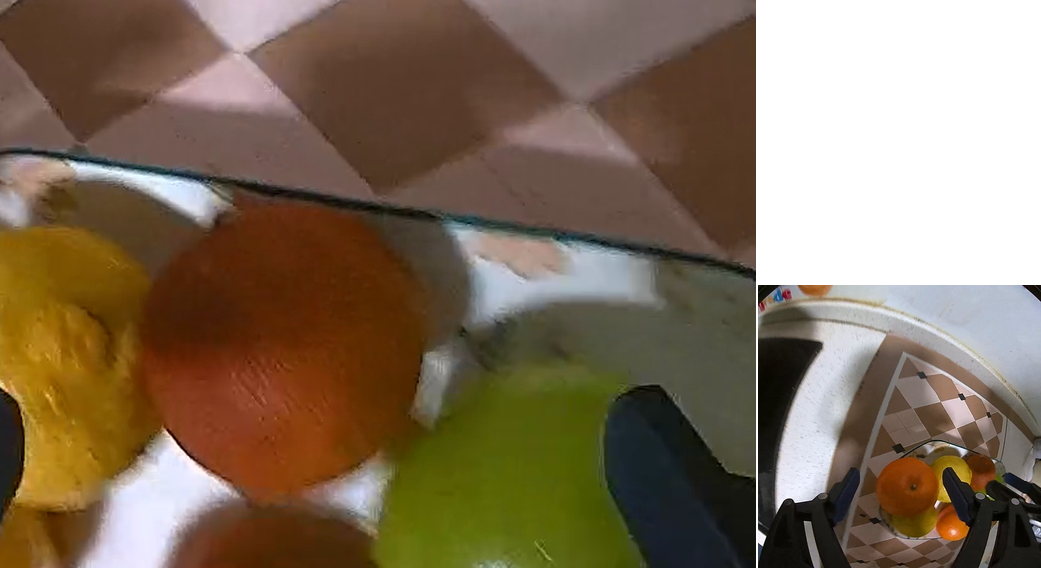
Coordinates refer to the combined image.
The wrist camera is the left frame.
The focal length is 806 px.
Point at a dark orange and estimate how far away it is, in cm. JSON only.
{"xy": [285, 345], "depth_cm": 12.5}
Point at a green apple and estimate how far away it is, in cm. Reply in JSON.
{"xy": [512, 509], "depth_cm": 12.1}
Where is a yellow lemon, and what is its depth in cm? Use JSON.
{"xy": [31, 365], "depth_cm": 13.8}
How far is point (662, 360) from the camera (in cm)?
15.2
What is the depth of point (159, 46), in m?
0.203
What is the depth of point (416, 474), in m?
0.132
